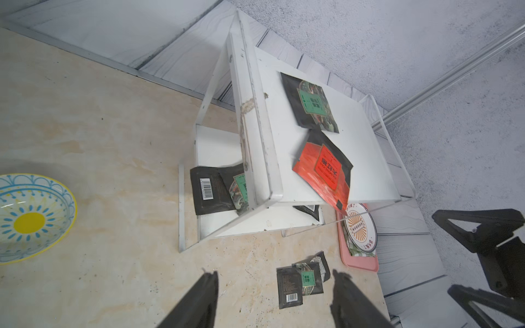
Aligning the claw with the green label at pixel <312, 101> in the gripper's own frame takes 6.0 cm right and 5.7 cm up.
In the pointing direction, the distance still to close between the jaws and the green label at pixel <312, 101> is 20.4 cm.
